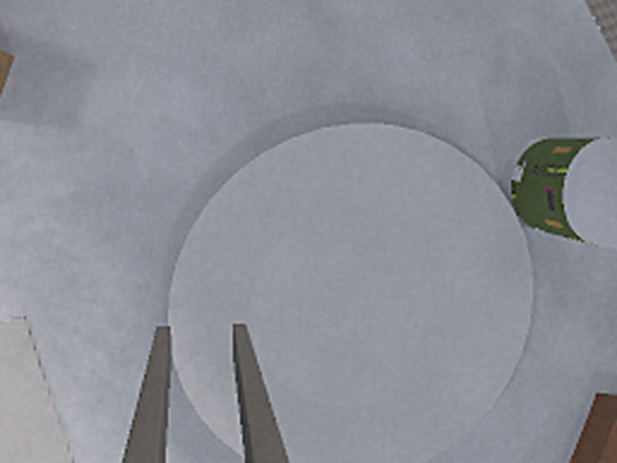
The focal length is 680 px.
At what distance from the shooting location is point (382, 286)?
0.39 meters

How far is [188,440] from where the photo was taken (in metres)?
0.39

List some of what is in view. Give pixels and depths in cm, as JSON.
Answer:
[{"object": "block", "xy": [610, 447], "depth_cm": 40.5}, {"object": "plate", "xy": [354, 298], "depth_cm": 38.9}, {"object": "bottle", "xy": [594, 190], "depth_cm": 30.7}]

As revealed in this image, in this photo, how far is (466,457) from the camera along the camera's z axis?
16.63 inches

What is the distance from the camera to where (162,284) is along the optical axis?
1.226ft

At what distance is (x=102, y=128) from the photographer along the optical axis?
35.6 centimetres
